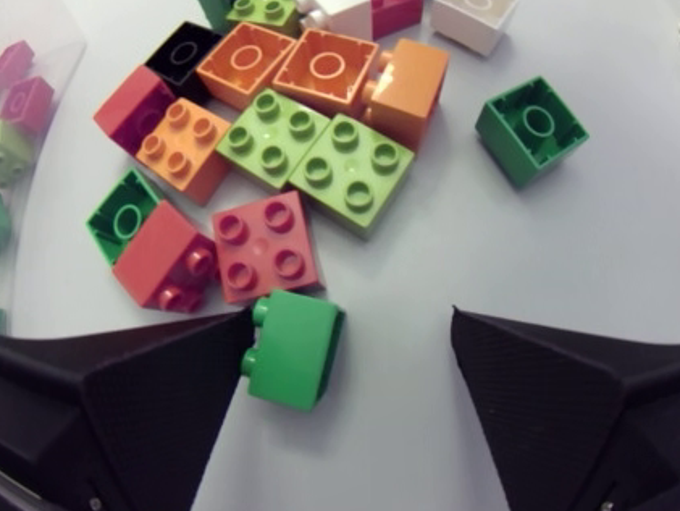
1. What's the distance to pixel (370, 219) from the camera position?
11.5 centimeters.
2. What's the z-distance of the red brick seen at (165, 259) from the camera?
10.6 centimeters.
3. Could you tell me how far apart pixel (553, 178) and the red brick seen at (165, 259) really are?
14.9 centimeters.
